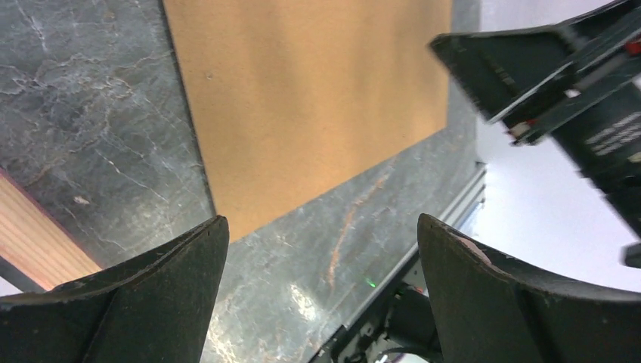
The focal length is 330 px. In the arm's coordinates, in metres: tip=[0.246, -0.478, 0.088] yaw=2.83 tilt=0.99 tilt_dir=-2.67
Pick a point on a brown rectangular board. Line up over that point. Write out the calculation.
Brown rectangular board: at (314, 79)
Spot straight below the gripper: (231, 192)
Error right in the image: about 0.071 m
Error up in the image: about 0.068 m
Image right, in the arm's axes = (cos(yaw), sin(yaw)) = (cos(2.83), sin(2.83)) = (-0.952, 0.307)
Image up, in the arm's axes = (-sin(yaw), cos(yaw)) = (-0.307, -0.952)
Move = error right * image right + error up * image up = 0.071 * (-0.952, 0.307) + 0.068 * (-0.307, -0.952) = (-0.088, -0.043) m
New position = tip + move = (0.246, -0.478) + (-0.088, -0.043) = (0.158, -0.521) m
Distance to move = sqrt((-0.088)^2 + (-0.043)^2) = 0.098 m
Already lined up (within 0.02 m)? 0.098 >= 0.02, so no
